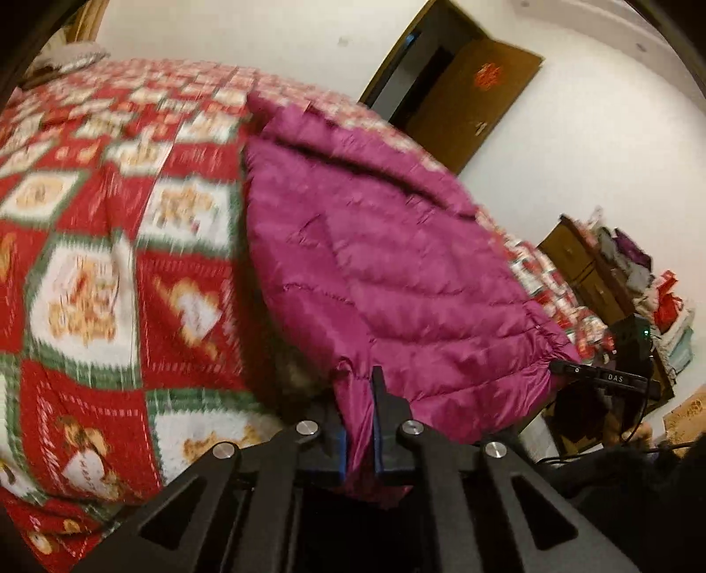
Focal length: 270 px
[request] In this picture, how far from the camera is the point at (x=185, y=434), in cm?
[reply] 10.0 cm.
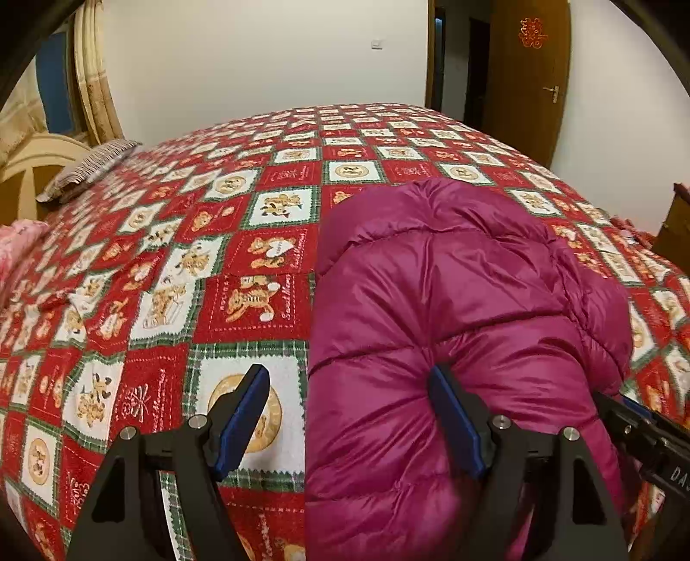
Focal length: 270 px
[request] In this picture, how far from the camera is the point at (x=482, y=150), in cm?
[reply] 49.2 cm.
